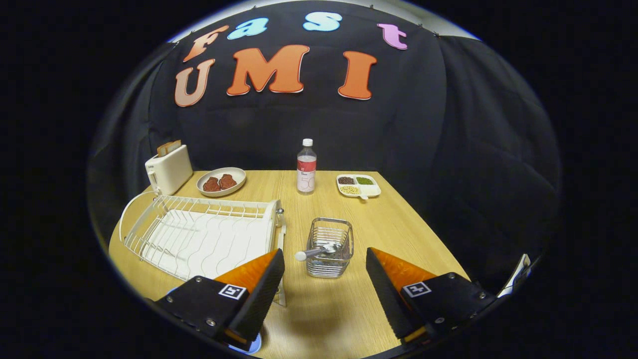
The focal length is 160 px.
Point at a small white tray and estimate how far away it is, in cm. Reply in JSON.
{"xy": [369, 190], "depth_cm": 54.6}
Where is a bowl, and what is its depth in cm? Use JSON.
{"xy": [233, 171], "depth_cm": 57.9}
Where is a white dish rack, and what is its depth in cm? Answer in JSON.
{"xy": [196, 236], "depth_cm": 27.7}
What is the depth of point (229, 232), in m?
0.32
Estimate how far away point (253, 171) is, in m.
0.66
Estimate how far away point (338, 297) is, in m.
0.21
